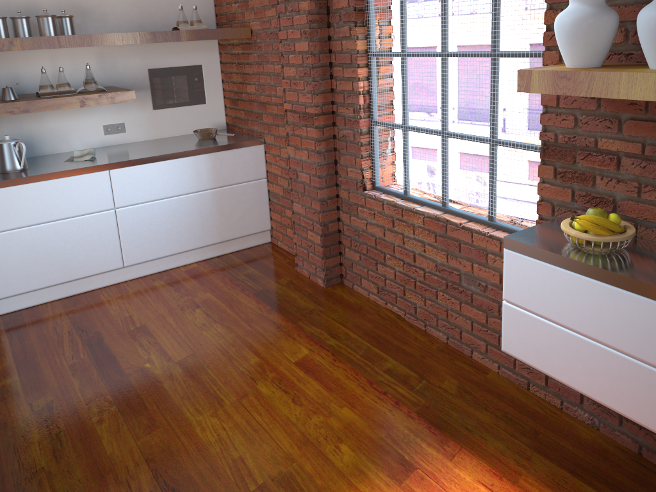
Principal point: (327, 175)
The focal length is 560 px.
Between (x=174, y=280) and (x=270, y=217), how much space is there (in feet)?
3.12

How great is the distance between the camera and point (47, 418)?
258cm

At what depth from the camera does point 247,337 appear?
10.4 ft

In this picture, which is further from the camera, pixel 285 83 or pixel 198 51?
pixel 198 51

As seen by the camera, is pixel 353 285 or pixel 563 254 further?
pixel 353 285

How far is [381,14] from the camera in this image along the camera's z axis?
10.7 ft

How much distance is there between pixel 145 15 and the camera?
444 cm

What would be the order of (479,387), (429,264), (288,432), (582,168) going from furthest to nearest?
(429,264) → (479,387) → (288,432) → (582,168)

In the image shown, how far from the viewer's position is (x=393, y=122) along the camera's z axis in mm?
3219

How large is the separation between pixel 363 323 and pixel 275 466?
1.15 meters

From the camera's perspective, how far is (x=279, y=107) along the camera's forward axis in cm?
410

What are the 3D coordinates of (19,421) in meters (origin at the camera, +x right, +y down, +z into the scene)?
(-1.40, 1.12, 2.56)

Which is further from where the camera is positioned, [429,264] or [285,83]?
[285,83]

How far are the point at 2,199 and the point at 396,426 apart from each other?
2703 mm

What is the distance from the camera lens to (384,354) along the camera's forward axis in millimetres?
2929

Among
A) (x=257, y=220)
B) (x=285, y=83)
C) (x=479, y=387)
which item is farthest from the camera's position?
(x=257, y=220)

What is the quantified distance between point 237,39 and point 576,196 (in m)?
3.07

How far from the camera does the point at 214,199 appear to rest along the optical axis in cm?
426

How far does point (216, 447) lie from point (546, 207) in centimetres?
168

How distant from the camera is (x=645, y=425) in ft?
5.74

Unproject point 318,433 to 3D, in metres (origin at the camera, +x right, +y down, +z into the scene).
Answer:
(-0.04, 1.09, 2.38)

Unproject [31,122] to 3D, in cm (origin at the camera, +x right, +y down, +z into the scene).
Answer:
(-218, -39, 413)

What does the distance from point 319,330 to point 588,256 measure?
1.72 meters
